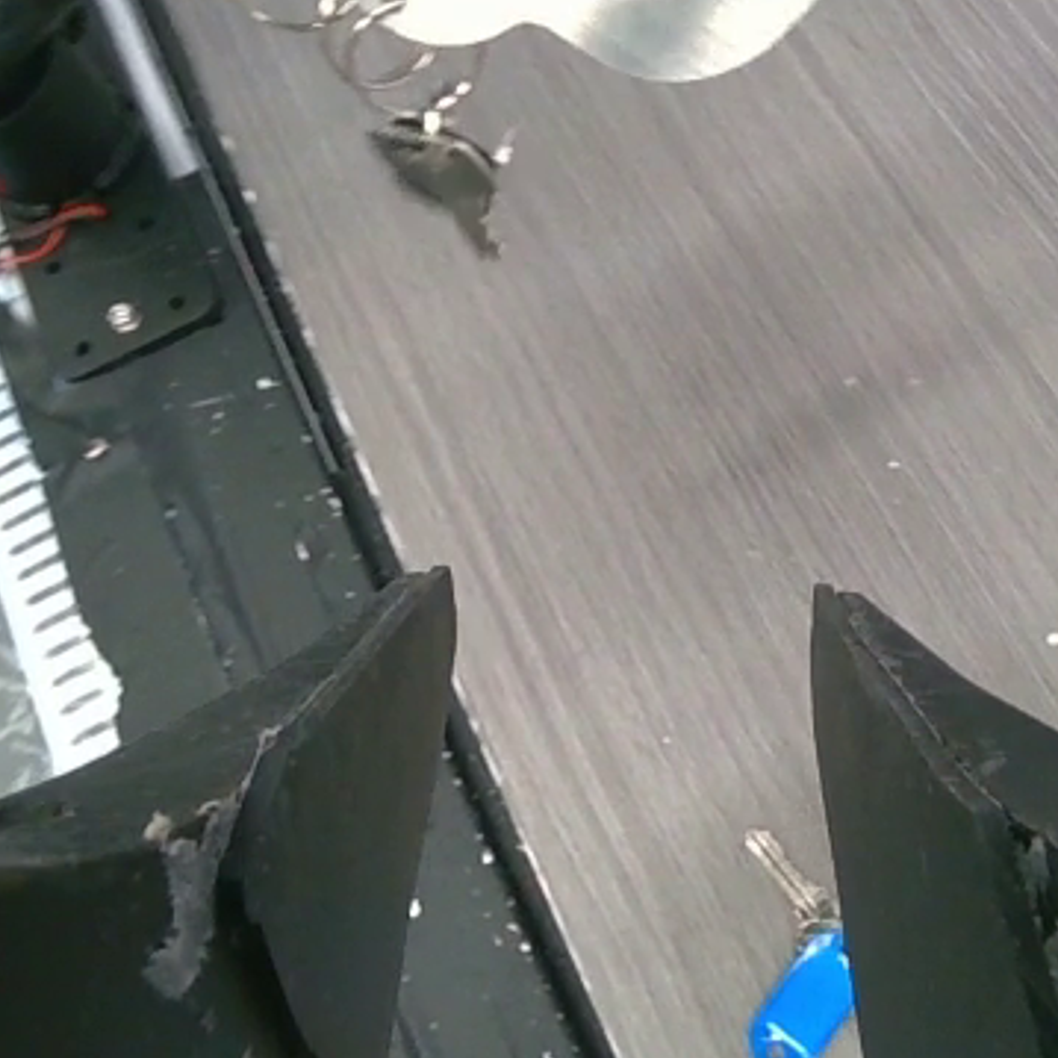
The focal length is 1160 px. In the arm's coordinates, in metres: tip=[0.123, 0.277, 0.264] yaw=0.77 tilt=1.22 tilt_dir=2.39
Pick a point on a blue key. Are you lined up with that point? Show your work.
Blue key: at (797, 1000)
Spot straight below the gripper: (718, 779)
Offset right in the image ≈ 0.024 m
Offset up in the image ≈ -0.068 m
Image right, in the arm's axes = (cos(yaw), sin(yaw)) = (cos(0.77), sin(0.77)) = (0.718, 0.696)
Image up, in the arm's axes = (-sin(yaw), cos(yaw)) = (-0.696, 0.718)
Move = offset right × image right + offset up × image up = 0.024 × (0.718, 0.696) + (-0.068) × (-0.696, 0.718) = (0.065, -0.032) m
Goal = tip + move = (0.123, 0.277) + (0.065, -0.032) = (0.188, 0.245) m
Length of the move = √(0.065² + (-0.032)²) = 0.072 m
Lined up (within 0.02 m)? 0.072 ≥ 0.02, so no
